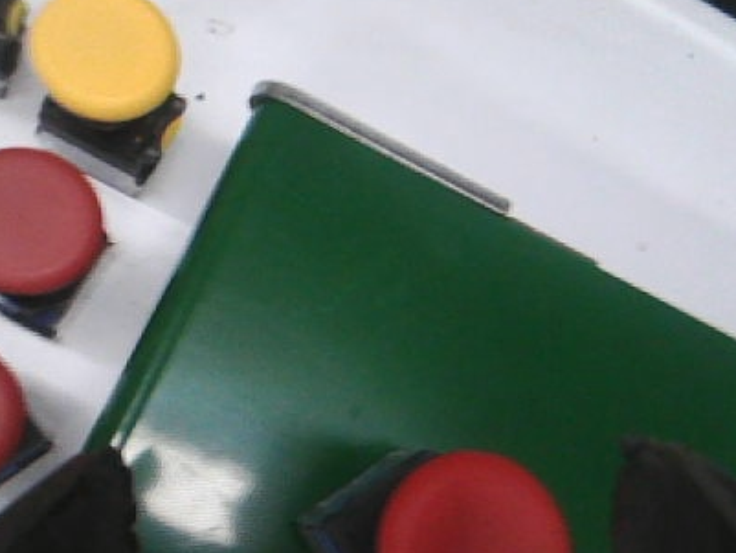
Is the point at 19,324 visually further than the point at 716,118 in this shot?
No

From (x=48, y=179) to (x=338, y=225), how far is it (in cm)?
7.8

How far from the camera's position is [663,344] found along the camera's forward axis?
10.98 inches

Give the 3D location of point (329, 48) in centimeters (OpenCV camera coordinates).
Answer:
(-1.4, -8.5, 33.7)

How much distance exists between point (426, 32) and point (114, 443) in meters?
0.205

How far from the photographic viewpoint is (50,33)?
235 mm

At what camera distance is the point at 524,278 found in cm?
27.0

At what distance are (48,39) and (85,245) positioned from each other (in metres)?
0.054

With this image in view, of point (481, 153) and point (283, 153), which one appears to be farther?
point (481, 153)

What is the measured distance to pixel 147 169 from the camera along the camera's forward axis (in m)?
0.287

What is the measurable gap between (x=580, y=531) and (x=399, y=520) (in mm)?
100

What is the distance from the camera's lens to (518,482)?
185 mm

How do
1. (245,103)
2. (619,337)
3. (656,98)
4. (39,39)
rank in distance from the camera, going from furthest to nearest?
(656,98) → (245,103) → (619,337) → (39,39)

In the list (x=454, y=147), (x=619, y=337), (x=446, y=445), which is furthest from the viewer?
(x=454, y=147)

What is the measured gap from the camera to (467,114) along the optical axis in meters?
0.349

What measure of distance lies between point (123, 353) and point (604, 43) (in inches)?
9.14

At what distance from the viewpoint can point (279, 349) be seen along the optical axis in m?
0.246

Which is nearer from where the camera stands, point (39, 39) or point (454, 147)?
point (39, 39)

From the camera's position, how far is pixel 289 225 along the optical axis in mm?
253

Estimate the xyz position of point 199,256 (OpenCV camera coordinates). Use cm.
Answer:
(-4.6, -0.5, 24.5)

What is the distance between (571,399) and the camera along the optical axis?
26.7 cm

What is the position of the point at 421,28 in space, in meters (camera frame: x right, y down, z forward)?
(0.021, -0.096, 0.353)

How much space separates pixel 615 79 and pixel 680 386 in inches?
5.96
